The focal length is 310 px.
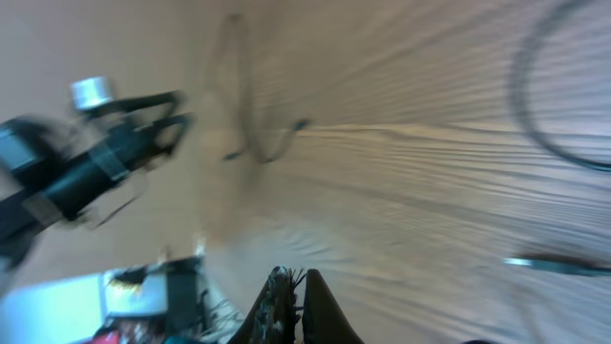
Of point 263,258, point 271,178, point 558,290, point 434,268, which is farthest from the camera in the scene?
point 263,258

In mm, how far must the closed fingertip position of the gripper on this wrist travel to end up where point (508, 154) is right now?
214

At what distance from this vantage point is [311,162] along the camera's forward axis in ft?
1.44

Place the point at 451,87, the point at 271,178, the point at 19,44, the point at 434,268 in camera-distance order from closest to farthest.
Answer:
the point at 451,87
the point at 434,268
the point at 271,178
the point at 19,44

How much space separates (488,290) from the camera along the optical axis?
0.825 ft

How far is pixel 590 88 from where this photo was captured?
0.636 ft

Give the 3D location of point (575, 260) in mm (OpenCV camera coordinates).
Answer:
(182, 60, 205)

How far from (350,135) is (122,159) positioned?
282mm

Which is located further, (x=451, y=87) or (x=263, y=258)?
(x=263, y=258)

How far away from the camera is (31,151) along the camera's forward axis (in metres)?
0.36

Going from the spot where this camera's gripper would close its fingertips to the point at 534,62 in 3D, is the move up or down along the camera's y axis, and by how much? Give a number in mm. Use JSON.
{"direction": "up", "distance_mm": 111}

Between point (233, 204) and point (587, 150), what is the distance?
59.7cm

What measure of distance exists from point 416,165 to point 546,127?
10.8 cm

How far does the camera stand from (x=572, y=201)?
20.4 centimetres

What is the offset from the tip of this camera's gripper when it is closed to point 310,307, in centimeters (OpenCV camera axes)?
(0.2, -0.5, -2.6)

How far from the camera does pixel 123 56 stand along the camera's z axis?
80.0 cm

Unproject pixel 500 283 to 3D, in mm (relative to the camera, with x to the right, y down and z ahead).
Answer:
(157, 89, 243)

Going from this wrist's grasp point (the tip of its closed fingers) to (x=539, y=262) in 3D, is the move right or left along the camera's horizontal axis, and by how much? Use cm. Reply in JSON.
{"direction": "right", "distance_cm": 17.1}

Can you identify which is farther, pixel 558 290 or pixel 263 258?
pixel 263 258

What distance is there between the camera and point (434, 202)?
28.6 centimetres

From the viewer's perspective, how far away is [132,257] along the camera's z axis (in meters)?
0.83

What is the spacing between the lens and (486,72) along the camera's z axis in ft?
0.80

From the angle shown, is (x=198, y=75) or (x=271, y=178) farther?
(x=198, y=75)

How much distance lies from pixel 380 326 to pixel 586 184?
24.6 cm

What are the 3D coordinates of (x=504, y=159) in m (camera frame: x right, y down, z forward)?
(0.155, -0.009, 0.236)

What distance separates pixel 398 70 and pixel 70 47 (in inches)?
31.73

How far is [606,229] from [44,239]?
97.2 centimetres
